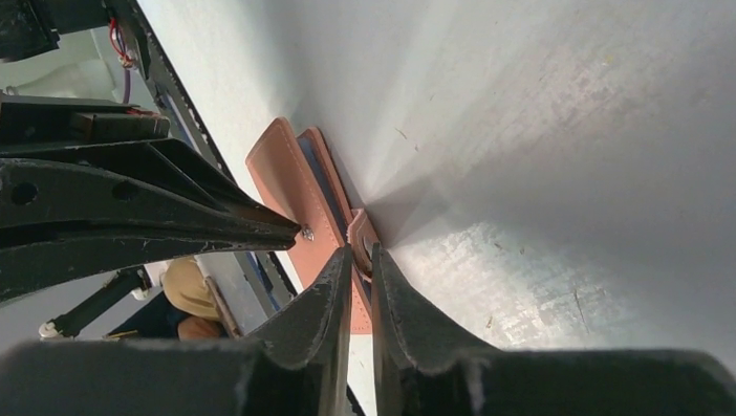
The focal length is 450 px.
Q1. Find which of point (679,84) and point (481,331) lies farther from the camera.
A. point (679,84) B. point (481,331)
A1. B. point (481,331)

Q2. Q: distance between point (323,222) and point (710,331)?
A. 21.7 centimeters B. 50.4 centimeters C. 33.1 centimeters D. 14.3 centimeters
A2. D. 14.3 centimeters

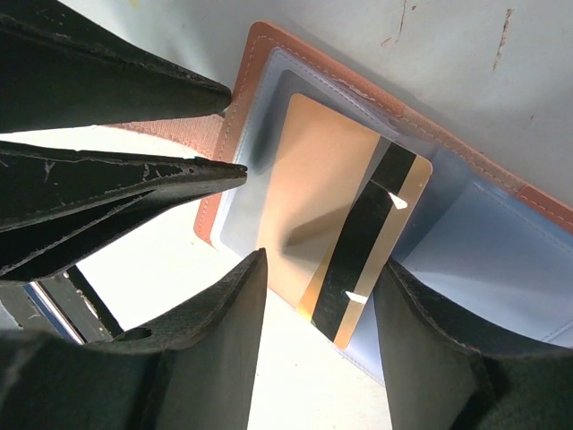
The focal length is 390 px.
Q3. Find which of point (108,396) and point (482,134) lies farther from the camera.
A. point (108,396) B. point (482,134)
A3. B. point (482,134)

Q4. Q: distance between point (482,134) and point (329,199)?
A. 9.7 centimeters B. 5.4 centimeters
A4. B. 5.4 centimeters

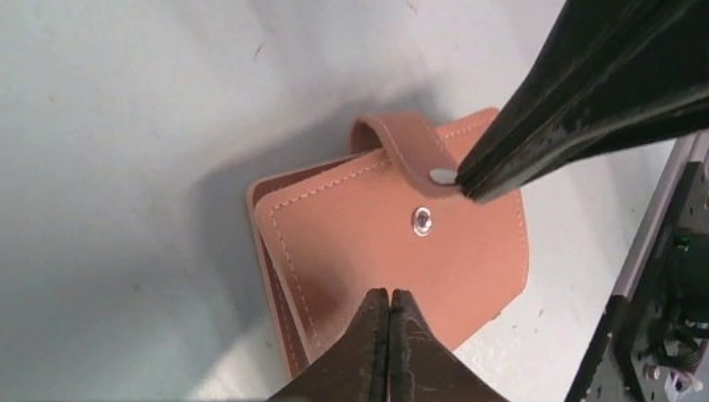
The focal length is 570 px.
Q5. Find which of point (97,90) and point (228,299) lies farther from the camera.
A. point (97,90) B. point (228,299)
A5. B. point (228,299)

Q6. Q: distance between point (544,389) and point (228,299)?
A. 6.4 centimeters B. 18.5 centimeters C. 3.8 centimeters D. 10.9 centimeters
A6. B. 18.5 centimeters

